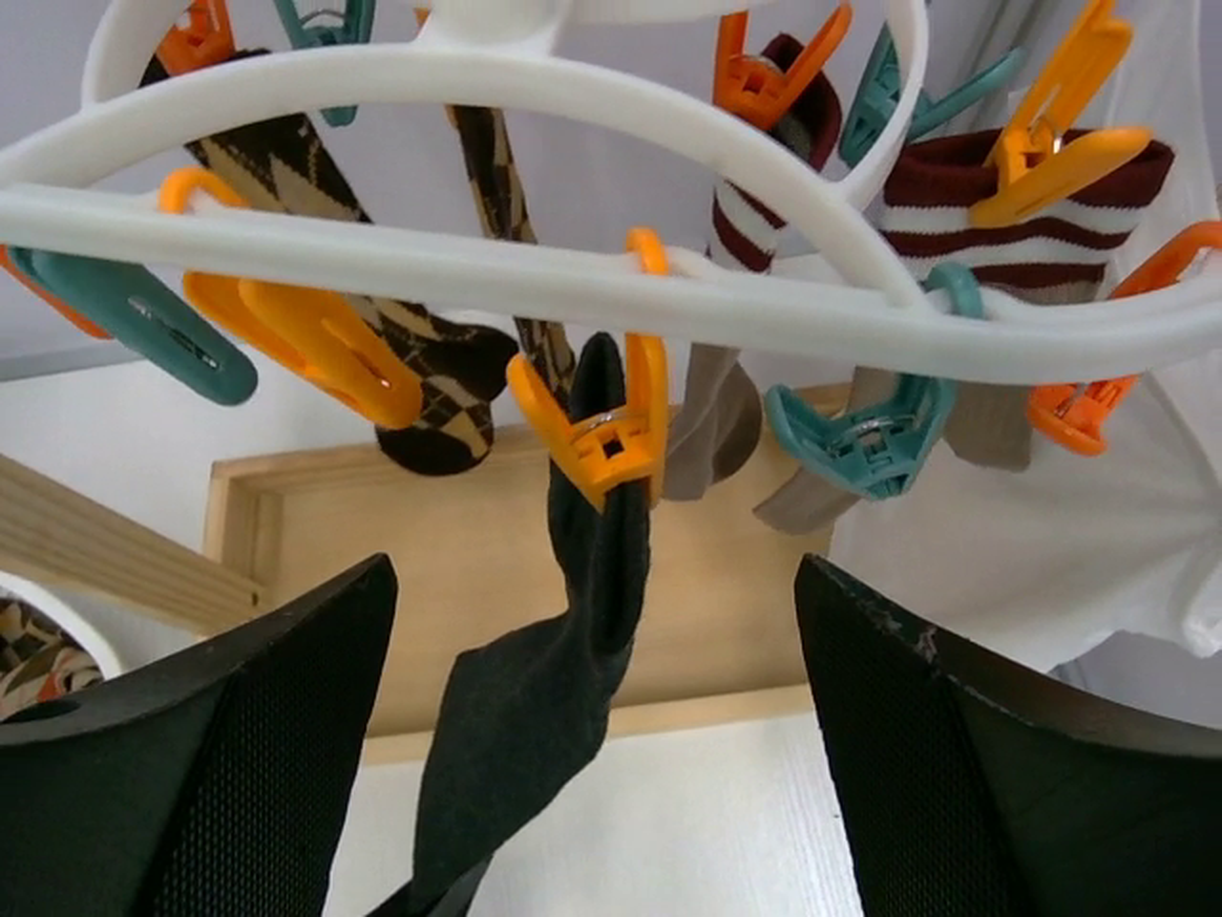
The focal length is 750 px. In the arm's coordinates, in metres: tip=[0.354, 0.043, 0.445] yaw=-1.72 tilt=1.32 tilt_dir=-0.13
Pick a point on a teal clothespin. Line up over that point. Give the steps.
Teal clothespin: at (121, 297)
Going straight down, the gripper lands at: (631, 751)
Gap right in the image ≈ -0.098 m
Gap up in the image ≈ 0.051 m
Image right, in the arm's axes = (cos(yaw), sin(yaw)) = (cos(-1.72), sin(-1.72)) = (-0.149, -0.989)
Image up, in the arm's axes = (-sin(yaw), cos(yaw)) = (0.989, -0.149)
Move = gap right × image right + gap up × image up = -0.098 × (-0.149, -0.989) + 0.051 × (0.989, -0.149) = (0.065, 0.089) m
Goal = tip + move = (0.354, 0.043) + (0.065, 0.089) = (0.419, 0.132) m
Length of the move = √(0.065² + 0.089²) = 0.110 m
Lined up already (within 0.02 m)? 0.110 ≥ 0.02, so no
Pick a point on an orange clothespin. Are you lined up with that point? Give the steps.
Orange clothespin: at (617, 447)
Going straight down, the gripper lands at: (631, 751)
Gap right in the image ≈ 0.005 m
Gap up in the image ≈ 0.021 m
Image right, in the arm's axes = (cos(yaw), sin(yaw)) = (cos(-1.72), sin(-1.72)) = (-0.149, -0.989)
Image up, in the arm's axes = (-sin(yaw), cos(yaw)) = (0.989, -0.149)
Move = gap right × image right + gap up × image up = 0.005 × (-0.149, -0.989) + 0.021 × (0.989, -0.149) = (0.020, -0.008) m
Goal = tip + move = (0.354, 0.043) + (0.020, -0.008) = (0.374, 0.035) m
Length of the move = √(0.020² + (-0.008)²) = 0.022 m
Lined up (within 0.02 m)? 0.022 ≥ 0.02, so no
